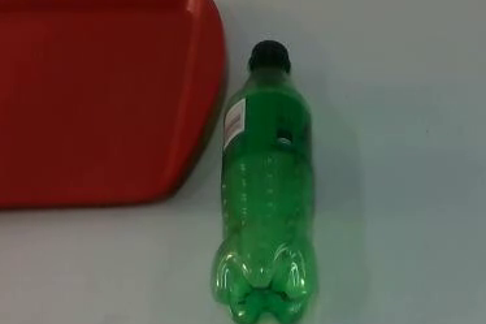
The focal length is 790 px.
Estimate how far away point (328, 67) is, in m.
0.644
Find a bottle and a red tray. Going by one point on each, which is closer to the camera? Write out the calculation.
Bottle: at (264, 263), depth ≈ 45.0 cm
Red tray: at (85, 93), depth ≈ 62.4 cm
Depths: 45.0 < 62.4
Closer: bottle
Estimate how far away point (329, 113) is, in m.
0.606
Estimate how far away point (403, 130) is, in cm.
59.1
